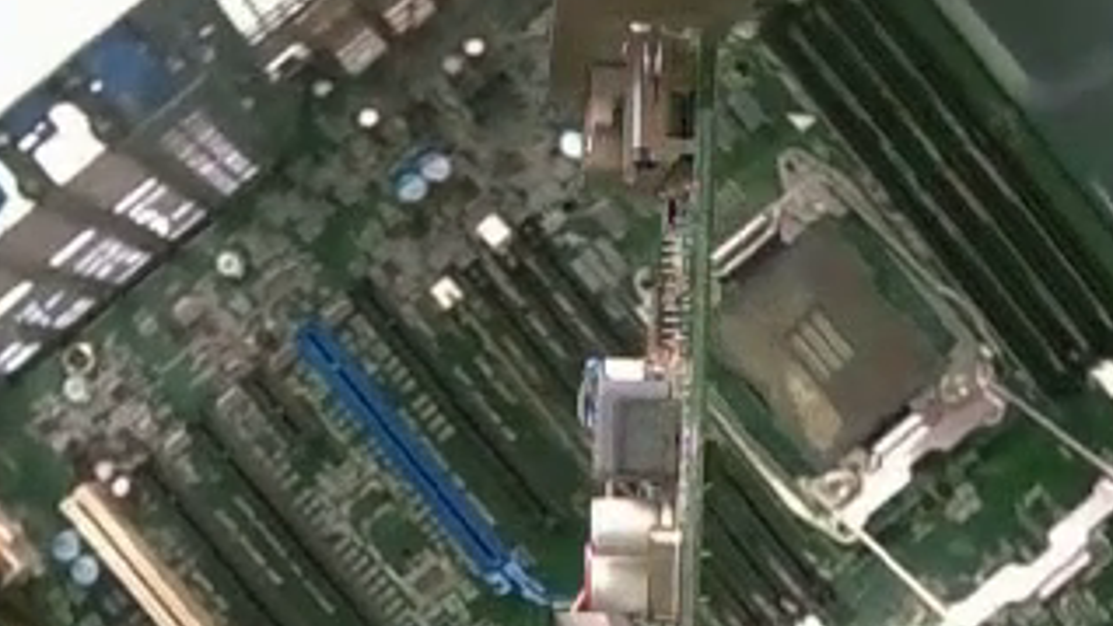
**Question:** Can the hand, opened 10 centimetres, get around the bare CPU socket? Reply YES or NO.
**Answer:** YES.

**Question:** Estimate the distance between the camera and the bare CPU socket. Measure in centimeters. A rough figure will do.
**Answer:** 41 centimetres.

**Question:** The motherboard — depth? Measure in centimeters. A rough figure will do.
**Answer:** 41 centimetres.

